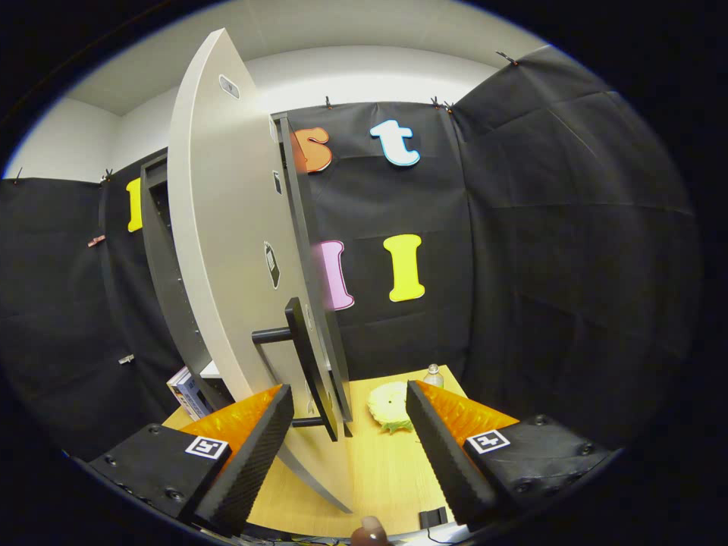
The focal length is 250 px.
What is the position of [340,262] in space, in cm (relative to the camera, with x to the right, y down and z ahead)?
(-9.2, -4.9, 95.8)

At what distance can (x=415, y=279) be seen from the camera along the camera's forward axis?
1.008 meters

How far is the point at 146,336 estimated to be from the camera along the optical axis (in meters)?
0.781

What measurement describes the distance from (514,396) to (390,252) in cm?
90.6

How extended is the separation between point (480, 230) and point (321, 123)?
32.78 inches

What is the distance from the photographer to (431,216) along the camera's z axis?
968mm

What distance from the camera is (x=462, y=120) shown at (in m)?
0.834

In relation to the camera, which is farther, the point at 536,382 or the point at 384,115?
the point at 384,115

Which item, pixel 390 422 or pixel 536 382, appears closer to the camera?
pixel 390 422

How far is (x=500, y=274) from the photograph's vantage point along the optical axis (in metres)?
0.894

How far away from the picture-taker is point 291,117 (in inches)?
32.40

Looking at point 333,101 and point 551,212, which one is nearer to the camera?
point 551,212

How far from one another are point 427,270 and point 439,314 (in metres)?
0.235

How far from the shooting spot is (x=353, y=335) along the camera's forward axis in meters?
1.015

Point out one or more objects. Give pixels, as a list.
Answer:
- small clear bottle [432, 374]
- wooden table [379, 471]

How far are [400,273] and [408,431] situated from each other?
26.36 inches

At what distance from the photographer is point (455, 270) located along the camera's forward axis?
102.0cm

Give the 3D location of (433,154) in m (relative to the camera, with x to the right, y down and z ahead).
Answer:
(0.302, -0.579, 0.918)
